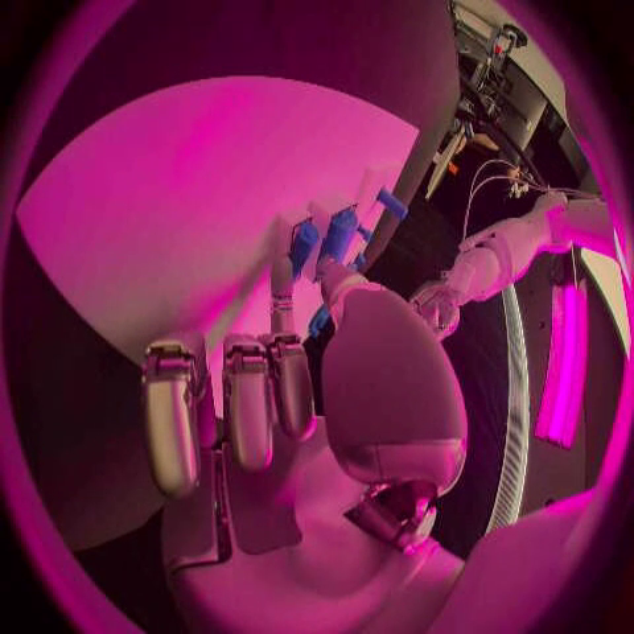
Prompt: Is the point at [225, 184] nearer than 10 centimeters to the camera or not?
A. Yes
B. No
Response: A. Yes

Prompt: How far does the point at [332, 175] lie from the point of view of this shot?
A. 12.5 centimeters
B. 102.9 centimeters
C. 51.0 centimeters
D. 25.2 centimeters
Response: A. 12.5 centimeters

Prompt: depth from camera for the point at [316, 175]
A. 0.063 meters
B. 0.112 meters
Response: B. 0.112 meters

